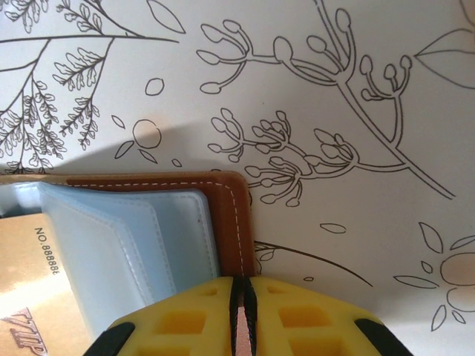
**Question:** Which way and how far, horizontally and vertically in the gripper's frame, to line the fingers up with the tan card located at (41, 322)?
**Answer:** left by 0.080 m, down by 0.029 m

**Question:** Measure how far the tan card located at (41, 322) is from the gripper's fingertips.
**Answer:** approx. 0.085 m

